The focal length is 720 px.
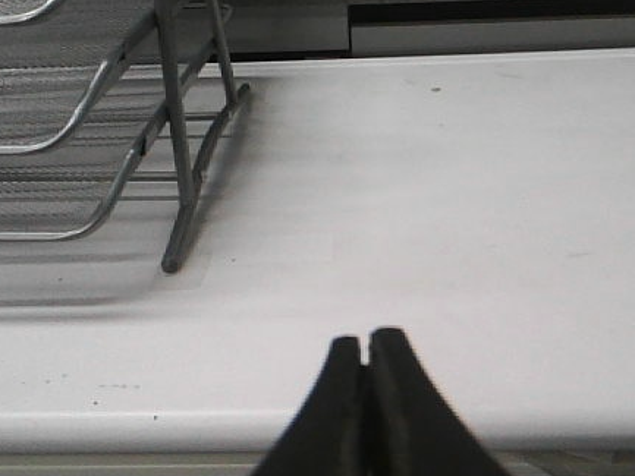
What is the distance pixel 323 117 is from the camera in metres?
0.612

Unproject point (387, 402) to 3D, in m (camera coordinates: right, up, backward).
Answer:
(0.009, -0.020, -0.090)

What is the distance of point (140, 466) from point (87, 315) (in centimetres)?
9.7

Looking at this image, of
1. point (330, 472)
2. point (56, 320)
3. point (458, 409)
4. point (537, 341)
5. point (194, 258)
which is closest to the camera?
point (330, 472)

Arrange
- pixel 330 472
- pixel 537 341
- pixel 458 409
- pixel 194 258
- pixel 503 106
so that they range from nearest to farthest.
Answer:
1. pixel 330 472
2. pixel 458 409
3. pixel 537 341
4. pixel 194 258
5. pixel 503 106

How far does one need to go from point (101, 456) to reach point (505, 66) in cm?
50.7

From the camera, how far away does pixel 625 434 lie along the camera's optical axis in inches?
12.74

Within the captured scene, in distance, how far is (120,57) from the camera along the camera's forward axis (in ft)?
1.289

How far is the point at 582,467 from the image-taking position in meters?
0.338

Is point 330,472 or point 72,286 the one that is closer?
point 330,472

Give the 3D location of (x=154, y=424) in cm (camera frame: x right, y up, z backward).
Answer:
(-7.5, -8.6, -34.9)

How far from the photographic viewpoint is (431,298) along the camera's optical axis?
40.3 cm

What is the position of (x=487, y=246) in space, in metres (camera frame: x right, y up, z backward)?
(0.104, -0.005, -0.439)

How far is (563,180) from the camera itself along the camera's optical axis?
1.630 feet

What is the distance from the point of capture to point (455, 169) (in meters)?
0.525

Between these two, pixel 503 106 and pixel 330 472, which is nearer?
pixel 330 472

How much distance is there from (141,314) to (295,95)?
1.005 ft

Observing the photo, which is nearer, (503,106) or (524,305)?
(524,305)

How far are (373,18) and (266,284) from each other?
0.388m

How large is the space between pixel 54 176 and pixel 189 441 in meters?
0.265

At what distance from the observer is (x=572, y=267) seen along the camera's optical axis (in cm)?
41.6

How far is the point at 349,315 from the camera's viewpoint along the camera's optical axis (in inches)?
15.62

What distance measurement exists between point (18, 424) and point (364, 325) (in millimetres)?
172
